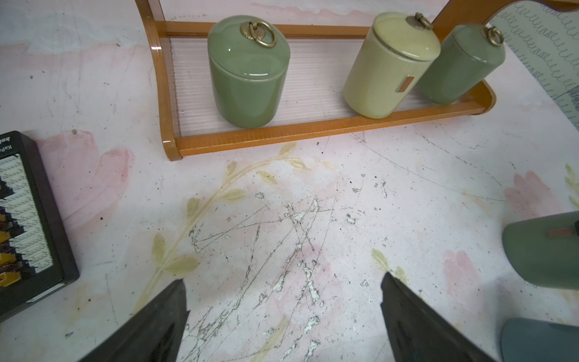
required lateral move for the small tan label located at (409, 79): right
tool tip to the small tan label located at (409, 79) along axis: 18.4 cm
fingers to the sage green canister located at (248, 48) forward along the tool axis: 13.3 cm
finger alignment to the sage green canister located at (248, 48): left by 3.1 cm, then up by 10.0 cm
